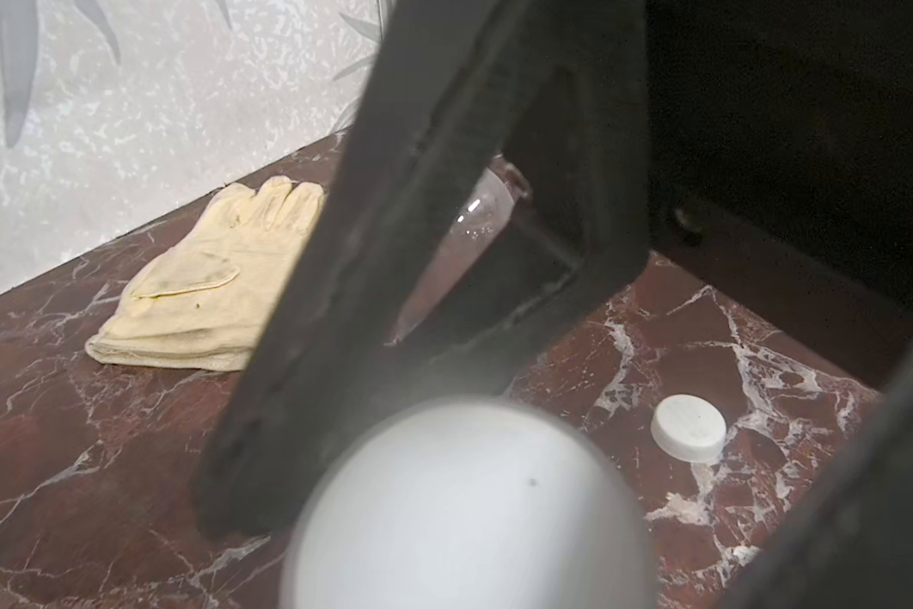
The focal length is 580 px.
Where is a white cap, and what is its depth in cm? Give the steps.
Position in the image: (686, 427)
Endpoints: (677, 458), (700, 398)
Size in pixels = sqrt((700 - 677)^2 + (458 - 398)^2) = 64 px
Physical size ≈ 3.9 cm
Distance from the camera = focal length * physical size / size in pixels = 580 * 3.9 / 64 = 35.3 cm
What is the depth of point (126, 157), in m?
0.559
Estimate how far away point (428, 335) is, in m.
0.084
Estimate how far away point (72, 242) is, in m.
0.536
